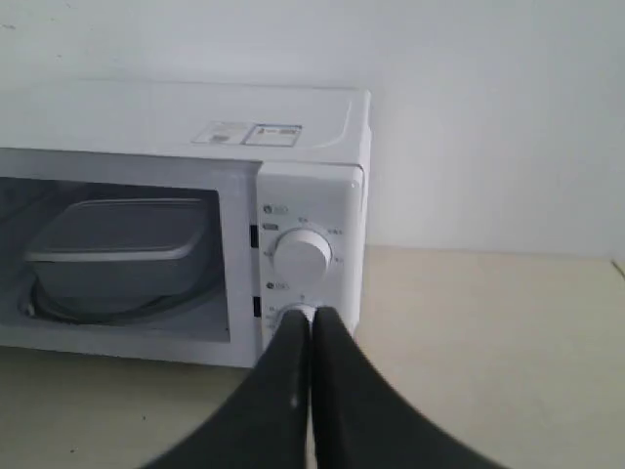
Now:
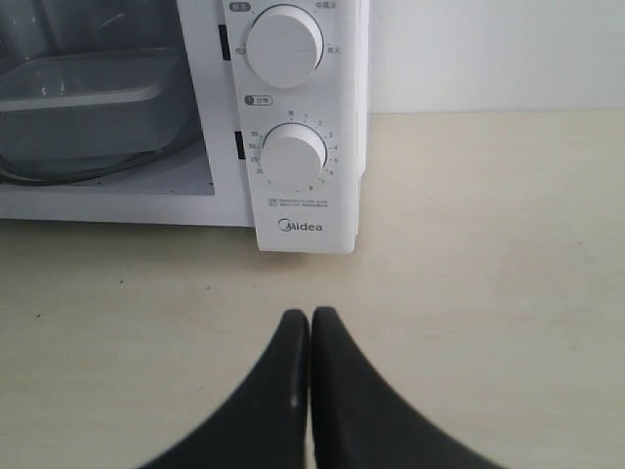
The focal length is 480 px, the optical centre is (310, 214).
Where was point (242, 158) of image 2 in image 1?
[257, 316]
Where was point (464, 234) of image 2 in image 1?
[438, 383]
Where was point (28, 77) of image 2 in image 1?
[74, 223]
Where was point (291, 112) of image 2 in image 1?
[303, 296]
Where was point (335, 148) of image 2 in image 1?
hidden
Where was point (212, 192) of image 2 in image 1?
[228, 339]
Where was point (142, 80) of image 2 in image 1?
[174, 236]
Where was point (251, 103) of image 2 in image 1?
[271, 287]
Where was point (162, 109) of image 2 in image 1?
[189, 262]
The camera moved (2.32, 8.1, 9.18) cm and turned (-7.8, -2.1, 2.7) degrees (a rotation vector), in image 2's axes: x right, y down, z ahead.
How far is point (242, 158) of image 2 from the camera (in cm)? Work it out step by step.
Same point in image 1: (257, 316)
Lens distortion: small
Corrected for the turn = (257, 316) rotated by (7.8, 2.1, -2.7) degrees = (279, 251)
Disparity in y = 251 − 158 = 93 px
Pixels from centre = 251 − 214 = 37 px
Depth = (focal length × move down − pixels from centre × move ahead) / disparity = (480 × 8.1 − 37 × 9.18) / 93 = (3888 − 339.66) / 93 = 3548.34 / 93 = 38.2 cm
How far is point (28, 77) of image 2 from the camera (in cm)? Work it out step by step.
Same point in image 1: (74, 223)
Lens distortion: small
Corrected for the turn = (74, 223) rotated by (7.8, 2.1, -2.7) degrees = (93, 168)
Disparity in y = 168 − 77 = 91 px
Pixels from centre = 168 − 214 = -46 px
Depth = (focal length × move down − pixels from centre × move ahead) / disparity = (480 × 8.1 − (-46) × 9.18) / 91 = (3888 − (-422.28)) / 91 = 4310.28 / 91 = 47.4 cm
